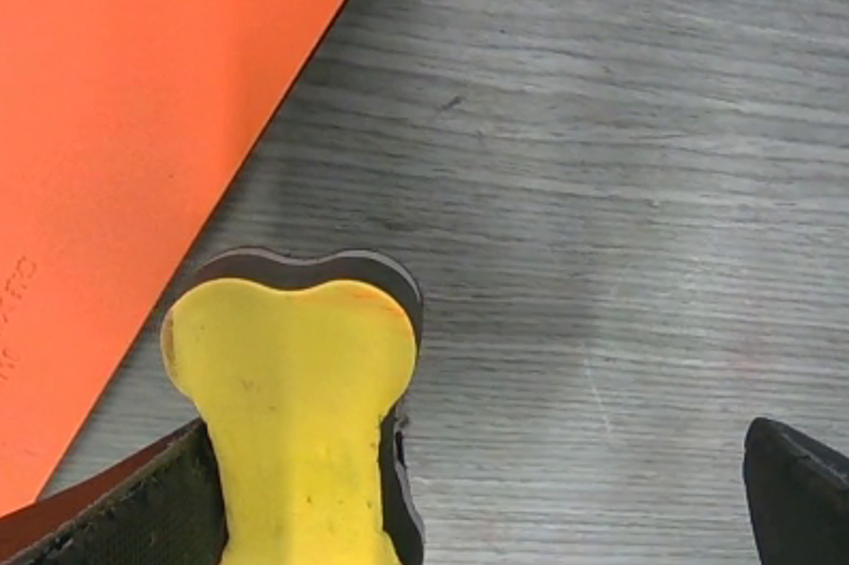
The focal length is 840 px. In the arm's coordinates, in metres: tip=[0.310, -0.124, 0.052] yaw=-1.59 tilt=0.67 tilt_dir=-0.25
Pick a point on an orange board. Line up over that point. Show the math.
Orange board: at (60, 78)
Spot straight below the gripper: (468, 373)
Error right in the image ≈ -0.072 m
Error up in the image ≈ 0.062 m
Image right, in the arm's axes = (cos(yaw), sin(yaw)) = (cos(-1.59), sin(-1.59)) = (-0.019, -1.000)
Image up, in the arm's axes = (-sin(yaw), cos(yaw)) = (1.000, -0.019)
Move = error right × image right + error up × image up = -0.072 × (-0.019, -1.000) + 0.062 × (1.000, -0.019) = (0.063, 0.071) m
Target = tip + move = (0.310, -0.124) + (0.063, 0.071) = (0.373, -0.053) m
Length of the move = √(0.063² + 0.071²) = 0.095 m
Lined up to begin with (within 0.02 m)? 0.095 ≥ 0.02, so no
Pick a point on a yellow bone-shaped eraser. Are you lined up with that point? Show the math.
Yellow bone-shaped eraser: at (289, 356)
Spot straight below the gripper: (468, 373)
Error right in the image ≈ -0.033 m
Error up in the image ≈ 0.019 m
Image right, in the arm's axes = (cos(yaw), sin(yaw)) = (cos(-1.59), sin(-1.59)) = (-0.019, -1.000)
Image up, in the arm's axes = (-sin(yaw), cos(yaw)) = (1.000, -0.019)
Move = error right × image right + error up × image up = -0.033 × (-0.019, -1.000) + 0.019 × (1.000, -0.019) = (0.020, 0.033) m
Target = tip + move = (0.310, -0.124) + (0.020, 0.033) = (0.330, -0.091) m
Length of the move = √(0.020² + 0.033²) = 0.039 m
Lined up (within 0.02 m)? 0.039 ≥ 0.02, so no
